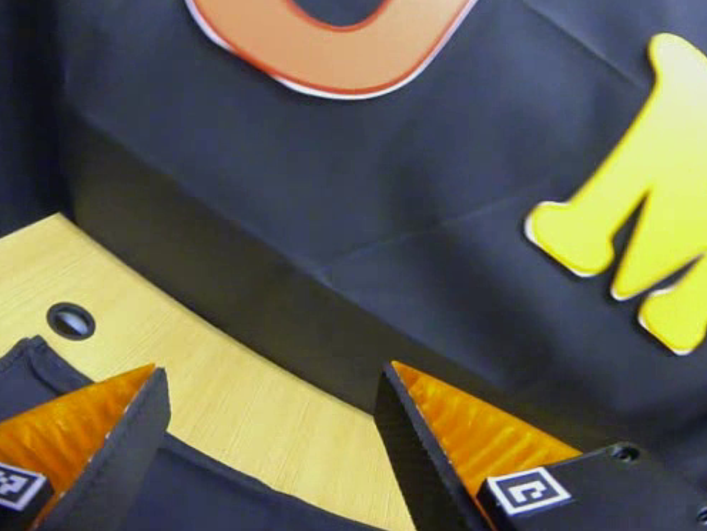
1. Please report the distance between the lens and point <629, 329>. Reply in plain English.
The camera is 46.5 cm from point <629, 329>.
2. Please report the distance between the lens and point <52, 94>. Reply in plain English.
The camera is 40.2 cm from point <52, 94>.
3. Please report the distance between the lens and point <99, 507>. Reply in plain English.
The camera is 7.9 cm from point <99, 507>.
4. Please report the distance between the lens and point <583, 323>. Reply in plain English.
The camera is 46.7 cm from point <583, 323>.
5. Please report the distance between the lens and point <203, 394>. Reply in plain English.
The camera is 47.7 cm from point <203, 394>.
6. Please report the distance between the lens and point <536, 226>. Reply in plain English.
The camera is 42.8 cm from point <536, 226>.
